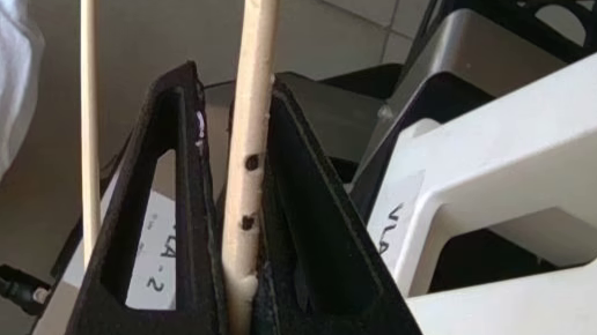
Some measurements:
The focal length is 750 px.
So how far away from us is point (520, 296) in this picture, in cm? 31.3 cm
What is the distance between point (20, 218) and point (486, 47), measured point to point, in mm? 551 mm
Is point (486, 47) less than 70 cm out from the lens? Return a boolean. true
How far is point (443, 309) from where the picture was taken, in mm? 351 mm
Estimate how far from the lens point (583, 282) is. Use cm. 28.8 cm
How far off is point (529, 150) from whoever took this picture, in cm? 36.1 cm
